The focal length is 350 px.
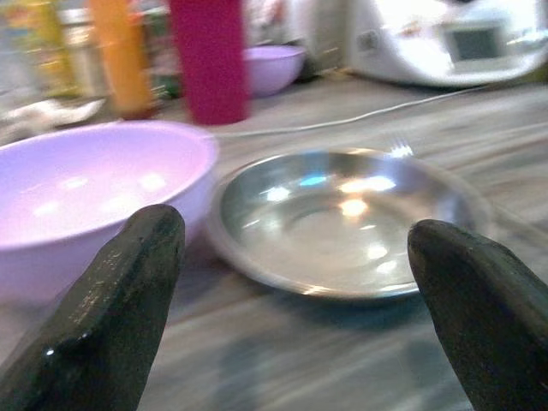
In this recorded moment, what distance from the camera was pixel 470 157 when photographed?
0.294 m

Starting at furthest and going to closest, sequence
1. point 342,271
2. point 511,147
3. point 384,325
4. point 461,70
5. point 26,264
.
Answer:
1. point 461,70
2. point 511,147
3. point 342,271
4. point 384,325
5. point 26,264

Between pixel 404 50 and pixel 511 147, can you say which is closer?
pixel 511 147

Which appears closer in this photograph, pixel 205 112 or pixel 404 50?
pixel 205 112

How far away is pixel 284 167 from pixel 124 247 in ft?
0.556

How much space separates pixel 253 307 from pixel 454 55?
50.1cm

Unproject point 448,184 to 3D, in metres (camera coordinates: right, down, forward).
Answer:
(0.108, -0.013, 0.220)

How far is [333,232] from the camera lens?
208 millimetres

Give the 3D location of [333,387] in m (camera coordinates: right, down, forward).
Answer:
(0.021, 0.069, 0.130)

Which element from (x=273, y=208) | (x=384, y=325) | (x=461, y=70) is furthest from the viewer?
(x=461, y=70)

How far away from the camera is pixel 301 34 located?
58.5 cm

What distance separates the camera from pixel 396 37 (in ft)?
1.697

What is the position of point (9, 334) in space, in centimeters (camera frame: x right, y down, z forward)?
(-12.0, 5.8, 15.4)

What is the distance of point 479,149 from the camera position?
0.308 meters

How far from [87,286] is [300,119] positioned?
0.367 m

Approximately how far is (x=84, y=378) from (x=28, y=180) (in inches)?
7.14

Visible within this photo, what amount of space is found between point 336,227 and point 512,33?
50.5cm

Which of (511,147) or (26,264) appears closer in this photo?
(26,264)

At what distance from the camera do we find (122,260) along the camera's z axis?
6.7 cm

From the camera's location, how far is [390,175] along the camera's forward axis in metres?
0.237

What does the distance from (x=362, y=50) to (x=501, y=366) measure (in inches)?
24.92

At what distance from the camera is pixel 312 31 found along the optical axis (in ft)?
2.100

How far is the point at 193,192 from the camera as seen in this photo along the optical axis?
14.4 centimetres
